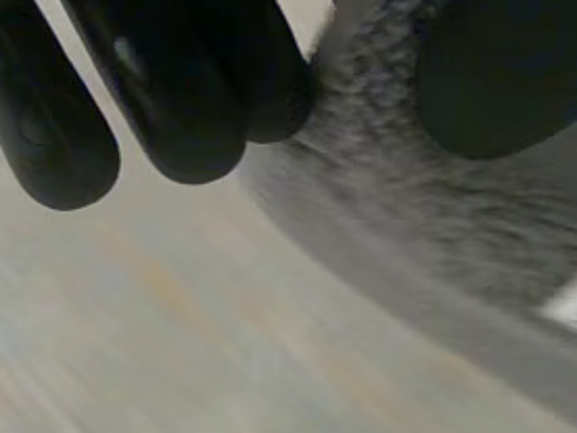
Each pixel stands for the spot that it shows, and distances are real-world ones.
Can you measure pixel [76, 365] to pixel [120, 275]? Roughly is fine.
Approximately 0.07 m.
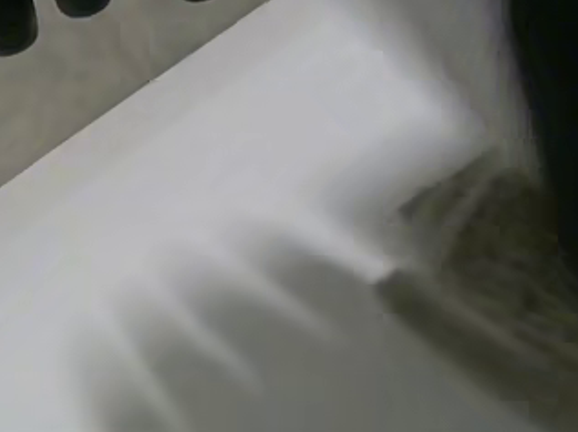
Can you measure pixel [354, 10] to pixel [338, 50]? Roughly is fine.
Approximately 0.07 m.
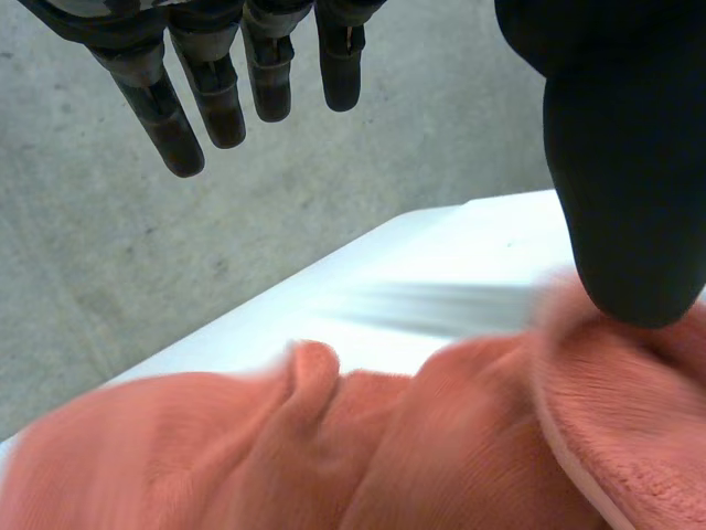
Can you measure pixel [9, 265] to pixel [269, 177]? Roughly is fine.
Approximately 0.40 m.
